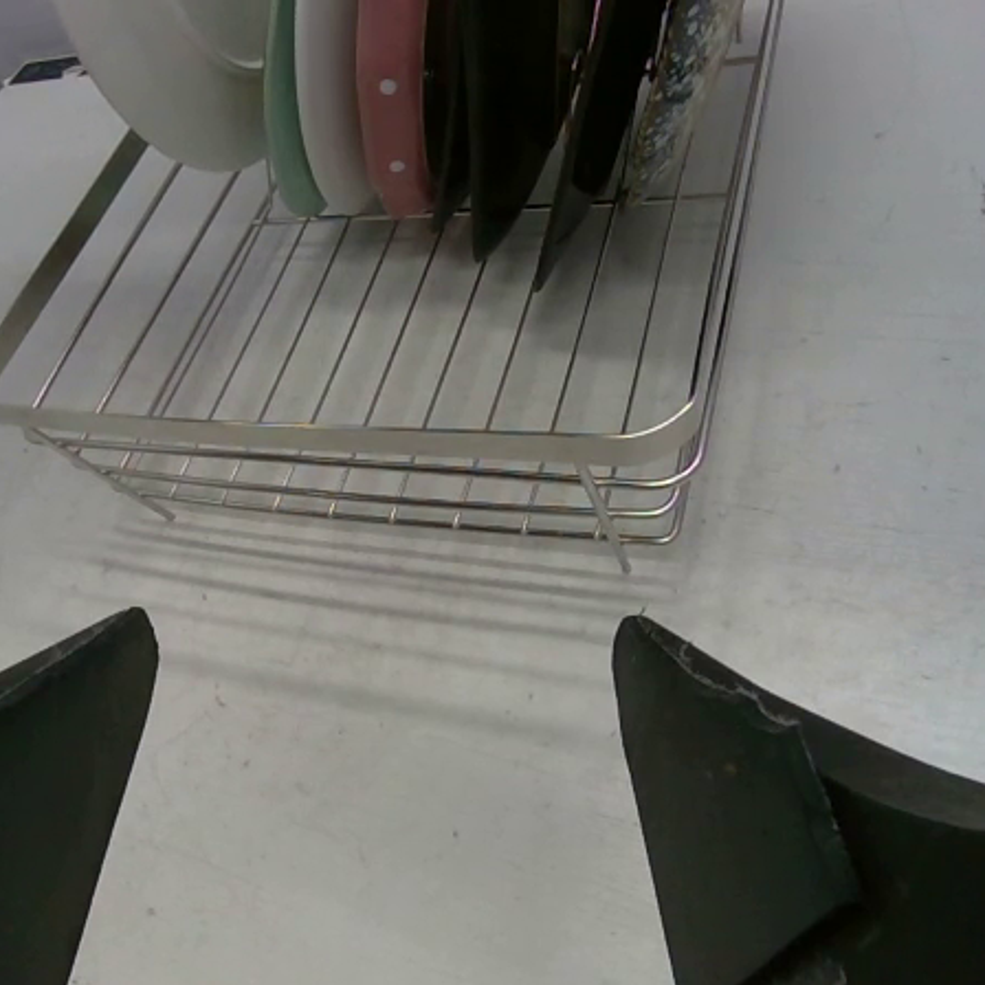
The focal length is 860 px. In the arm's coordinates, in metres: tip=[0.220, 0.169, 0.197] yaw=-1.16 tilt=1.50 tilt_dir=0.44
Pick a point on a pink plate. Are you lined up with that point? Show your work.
Pink plate: pixel (381, 115)
Going straight down, the gripper lands at: (577, 882)
Gap right in the picture ≈ -0.035 m
Gap up in the picture ≈ 0.297 m
Picture right, in the arm's axes = (cos(yaw), sin(yaw)) = (cos(-1.16), sin(-1.16)) = (0.399, -0.917)
Picture up, in the arm's axes = (-sin(yaw), cos(yaw)) = (0.917, 0.399)
Move = gap right * picture right + gap up * picture up = -0.035 * (0.399, -0.917) + 0.297 * (0.917, 0.399) = (0.258, 0.151) m
Target = tip + move = (0.220, 0.169) + (0.258, 0.151) = (0.478, 0.320) m
Length of the move = sqrt(0.258^2 + 0.151^2) = 0.299 m
Lined up (within 0.02 m)? 0.299 >= 0.02, so no
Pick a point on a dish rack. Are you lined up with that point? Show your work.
Dish rack: pixel (326, 368)
Going straight down, the gripper lands at: (577, 882)
Gap right in the picture ≈ -0.108 m
Gap up in the picture ≈ 0.268 m
Picture right, in the arm's axes = (cos(yaw), sin(yaw)) = (cos(-1.16), sin(-1.16)) = (0.399, -0.917)
Picture up, in the arm's axes = (-sin(yaw), cos(yaw)) = (0.917, 0.399)
Move = gap right * picture right + gap up * picture up = -0.108 * (0.399, -0.917) + 0.268 * (0.917, 0.399) = (0.203, 0.206) m
Target = tip + move = (0.220, 0.169) + (0.203, 0.206) = (0.423, 0.375) m
Length of the move = sqrt(0.203^2 + 0.206^2) = 0.289 m
Lined up (within 0.02 m)? 0.289 >= 0.02, so no
